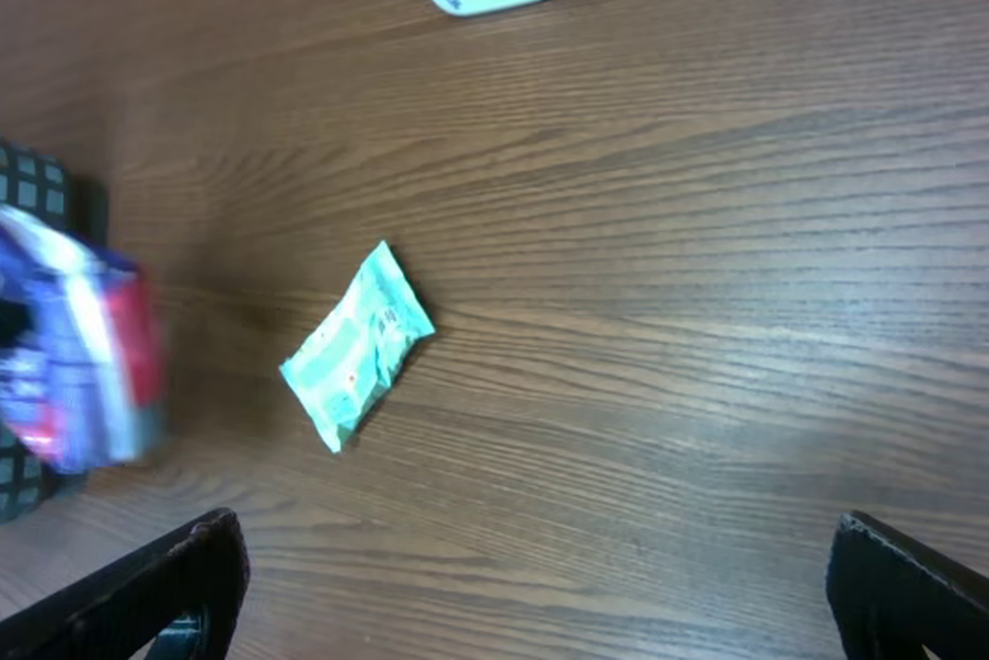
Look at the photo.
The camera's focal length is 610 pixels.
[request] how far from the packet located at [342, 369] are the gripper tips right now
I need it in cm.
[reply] 36.1 cm
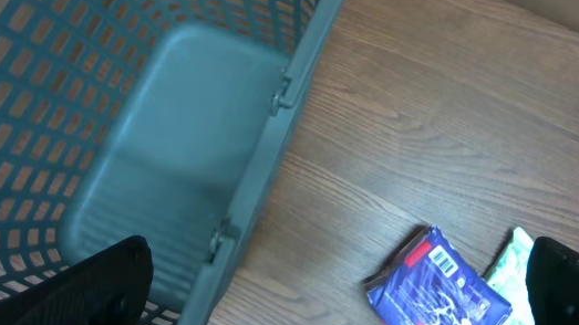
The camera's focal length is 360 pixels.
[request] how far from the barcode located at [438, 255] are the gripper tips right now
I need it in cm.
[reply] 37.0 cm
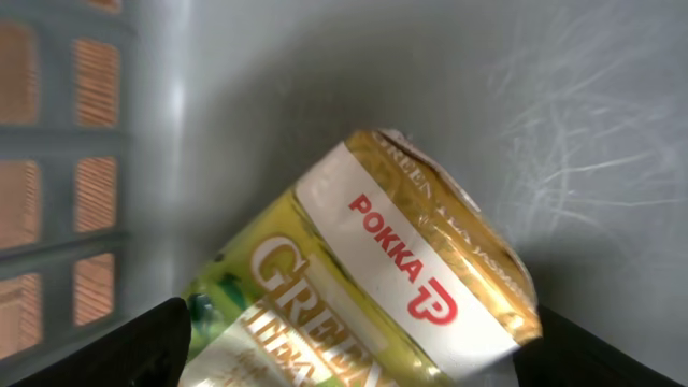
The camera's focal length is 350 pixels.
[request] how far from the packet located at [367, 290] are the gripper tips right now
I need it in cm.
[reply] 2.4 cm
